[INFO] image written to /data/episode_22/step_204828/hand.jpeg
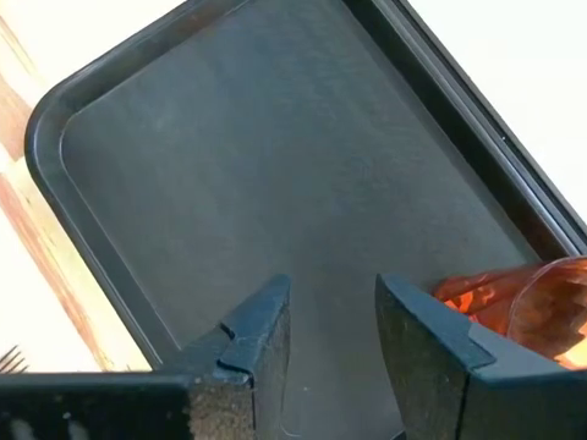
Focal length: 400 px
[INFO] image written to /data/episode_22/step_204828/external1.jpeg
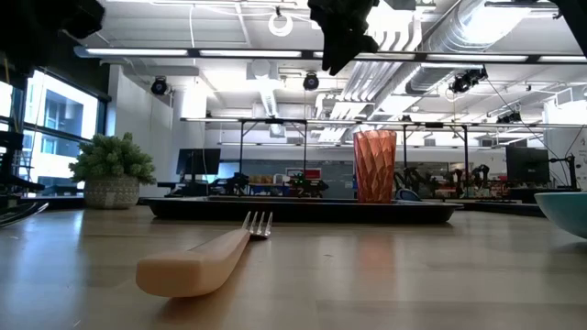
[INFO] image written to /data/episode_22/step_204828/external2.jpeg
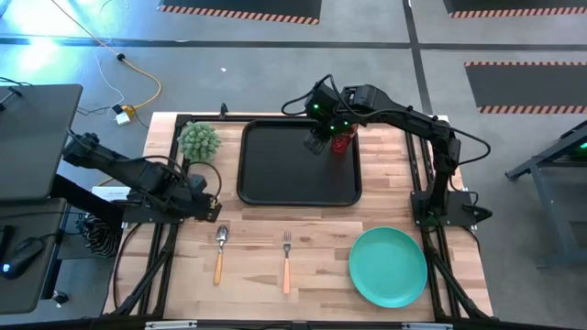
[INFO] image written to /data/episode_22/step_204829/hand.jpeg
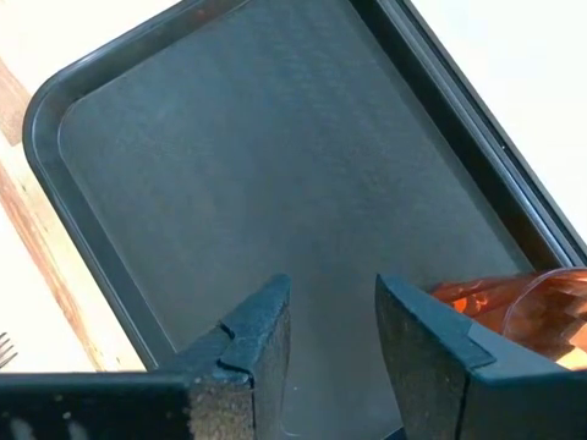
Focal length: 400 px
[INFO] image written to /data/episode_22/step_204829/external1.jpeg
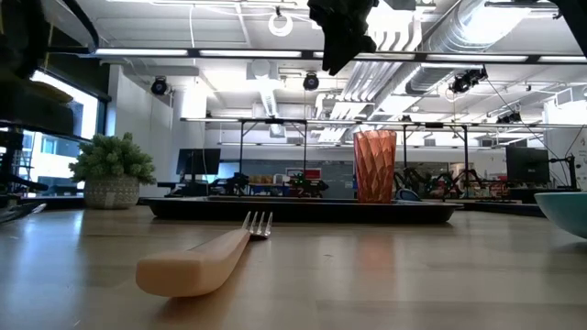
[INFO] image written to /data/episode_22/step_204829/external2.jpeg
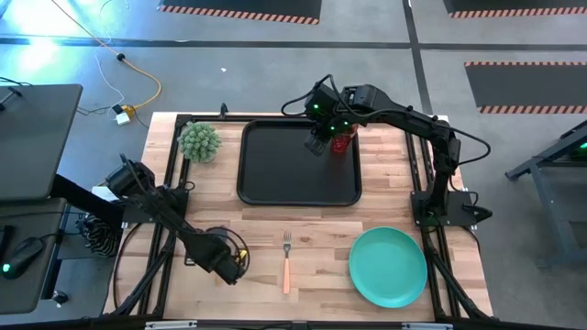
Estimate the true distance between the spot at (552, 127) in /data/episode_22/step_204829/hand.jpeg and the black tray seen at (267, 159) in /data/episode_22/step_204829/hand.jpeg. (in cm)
approx. 28.7 cm
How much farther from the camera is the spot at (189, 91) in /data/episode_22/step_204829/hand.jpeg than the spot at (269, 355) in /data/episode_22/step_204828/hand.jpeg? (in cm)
31.6 cm
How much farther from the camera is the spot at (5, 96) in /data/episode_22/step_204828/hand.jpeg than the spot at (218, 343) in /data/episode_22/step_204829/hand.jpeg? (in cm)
32.6 cm
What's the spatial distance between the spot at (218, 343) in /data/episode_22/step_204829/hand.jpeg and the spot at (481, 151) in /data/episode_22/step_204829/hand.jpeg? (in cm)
approx. 35.7 cm
